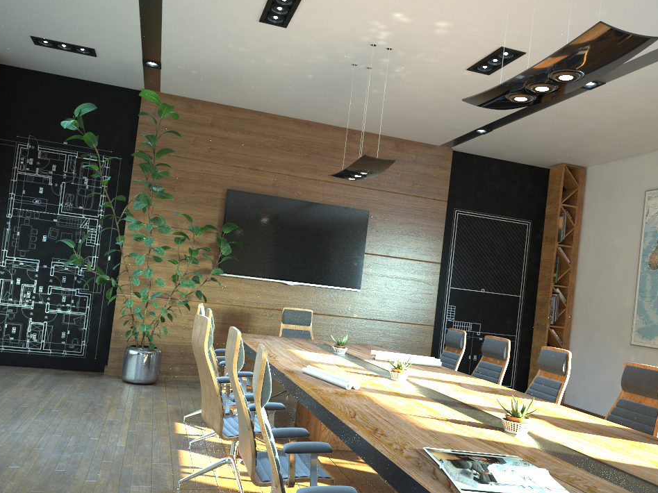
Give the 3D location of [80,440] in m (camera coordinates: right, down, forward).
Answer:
(-1.93, 1.51, 4.76)

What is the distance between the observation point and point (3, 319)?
7.63 metres

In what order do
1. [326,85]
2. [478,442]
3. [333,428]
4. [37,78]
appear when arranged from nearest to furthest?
1. [478,442]
2. [333,428]
3. [326,85]
4. [37,78]

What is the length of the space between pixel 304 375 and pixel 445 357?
3027mm

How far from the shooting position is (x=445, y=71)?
6.29 metres

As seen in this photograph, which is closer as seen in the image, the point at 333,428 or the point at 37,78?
the point at 333,428

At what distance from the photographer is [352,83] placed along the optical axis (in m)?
6.36

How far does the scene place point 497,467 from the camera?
212 centimetres

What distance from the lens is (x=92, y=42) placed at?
662 cm

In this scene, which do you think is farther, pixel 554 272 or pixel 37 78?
pixel 554 272

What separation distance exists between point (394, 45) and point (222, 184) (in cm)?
341

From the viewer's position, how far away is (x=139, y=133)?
8063 millimetres

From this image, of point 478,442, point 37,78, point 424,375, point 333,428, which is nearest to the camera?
point 478,442

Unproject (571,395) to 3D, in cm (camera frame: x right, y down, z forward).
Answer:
(361, 222, 907)

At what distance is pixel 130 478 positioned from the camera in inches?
158

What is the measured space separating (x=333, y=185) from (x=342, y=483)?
5057 mm

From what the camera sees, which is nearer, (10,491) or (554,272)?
(10,491)

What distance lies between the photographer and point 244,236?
8.31 meters

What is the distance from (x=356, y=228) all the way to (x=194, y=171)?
7.71ft

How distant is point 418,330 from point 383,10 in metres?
5.10

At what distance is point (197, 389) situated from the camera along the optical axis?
7.49m

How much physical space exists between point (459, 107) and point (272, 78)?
2223 millimetres

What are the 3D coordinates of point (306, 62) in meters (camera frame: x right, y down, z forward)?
(-0.24, -1.91, 6.47)
